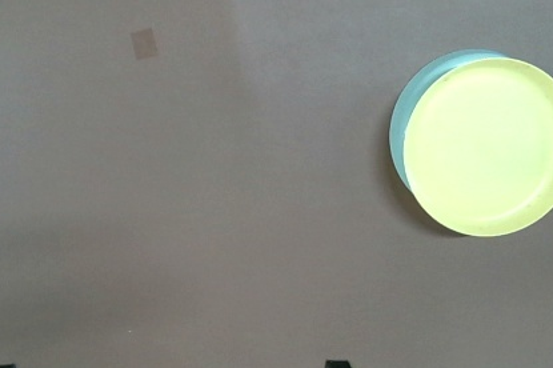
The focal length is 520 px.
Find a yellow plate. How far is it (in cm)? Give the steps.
Pixel: (491, 140)
Opposite edges: (491, 59), (491, 235)
Size in pixels = 235 - 59 = 176 px
Real size ≈ 18.7 cm
Depth = focal length * real size / size in pixels = 520 * 18.7 / 176 = 55.2 cm
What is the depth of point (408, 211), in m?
0.573
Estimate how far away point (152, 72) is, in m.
0.554
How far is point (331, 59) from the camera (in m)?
0.554
